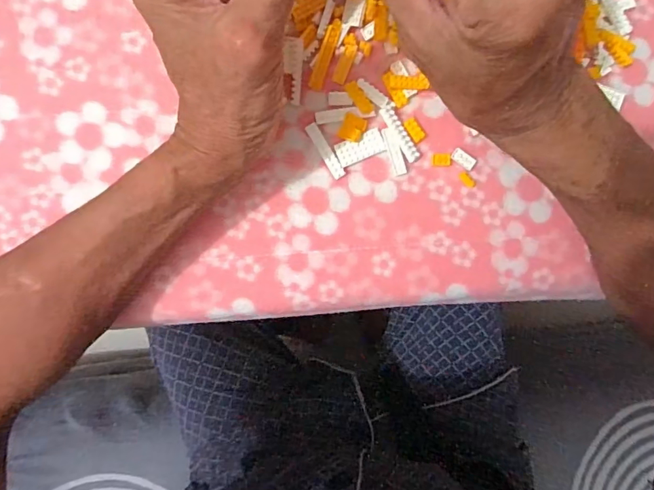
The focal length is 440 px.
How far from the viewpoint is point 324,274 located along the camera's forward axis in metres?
0.30

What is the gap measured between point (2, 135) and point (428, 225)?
288 millimetres

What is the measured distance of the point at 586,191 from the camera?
9.37 inches

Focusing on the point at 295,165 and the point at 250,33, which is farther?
the point at 295,165

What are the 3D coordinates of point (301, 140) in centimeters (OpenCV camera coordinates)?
(-1.7, -7.0, 29.8)

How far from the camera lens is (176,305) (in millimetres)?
301

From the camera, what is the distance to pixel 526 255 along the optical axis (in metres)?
0.31

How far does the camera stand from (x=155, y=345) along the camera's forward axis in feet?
1.73

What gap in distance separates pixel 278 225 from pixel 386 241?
74mm

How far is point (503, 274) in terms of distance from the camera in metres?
0.31

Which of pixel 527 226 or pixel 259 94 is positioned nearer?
pixel 259 94

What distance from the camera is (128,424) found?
2.084 feet

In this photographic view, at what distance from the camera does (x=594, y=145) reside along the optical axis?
22.9 centimetres

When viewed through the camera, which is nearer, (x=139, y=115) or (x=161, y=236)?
(x=161, y=236)

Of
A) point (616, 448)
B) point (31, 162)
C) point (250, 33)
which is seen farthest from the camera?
point (616, 448)

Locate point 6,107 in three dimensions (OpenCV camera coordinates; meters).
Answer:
(-0.212, -0.091, 0.293)

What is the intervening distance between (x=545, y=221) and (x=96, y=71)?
319mm

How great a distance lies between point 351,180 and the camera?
11.85 inches

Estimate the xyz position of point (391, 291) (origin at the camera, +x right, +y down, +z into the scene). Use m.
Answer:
(0.044, 0.032, 0.304)

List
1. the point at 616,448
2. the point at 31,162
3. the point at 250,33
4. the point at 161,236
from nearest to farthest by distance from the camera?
the point at 250,33
the point at 161,236
the point at 31,162
the point at 616,448

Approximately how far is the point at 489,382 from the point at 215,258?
1.245 ft

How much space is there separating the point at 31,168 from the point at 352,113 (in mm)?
214

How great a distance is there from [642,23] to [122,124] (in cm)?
36.1
